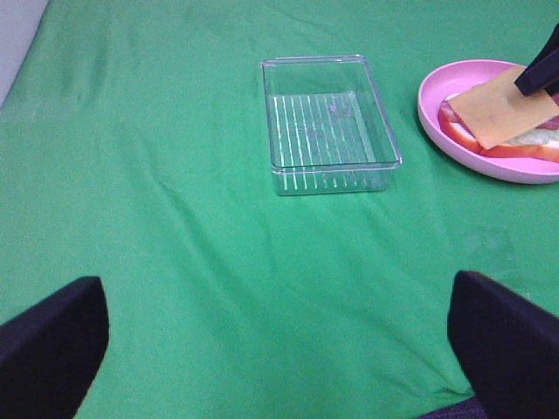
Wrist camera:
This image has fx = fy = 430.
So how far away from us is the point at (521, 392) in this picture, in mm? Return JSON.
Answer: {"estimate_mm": 91}
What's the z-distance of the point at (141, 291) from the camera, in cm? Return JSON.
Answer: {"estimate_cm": 38.9}
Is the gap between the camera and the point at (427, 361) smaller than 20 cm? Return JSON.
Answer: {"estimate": false}
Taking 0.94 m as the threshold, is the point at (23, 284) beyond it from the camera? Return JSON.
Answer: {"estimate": false}
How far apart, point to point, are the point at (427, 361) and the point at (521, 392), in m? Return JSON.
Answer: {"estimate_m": 0.291}
